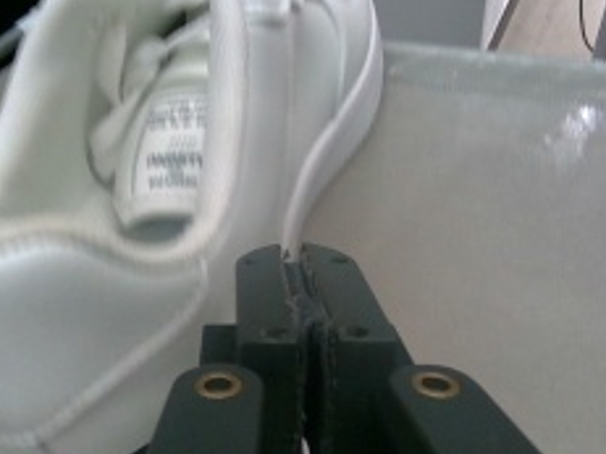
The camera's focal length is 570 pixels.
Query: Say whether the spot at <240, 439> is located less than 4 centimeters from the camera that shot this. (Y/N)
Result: N
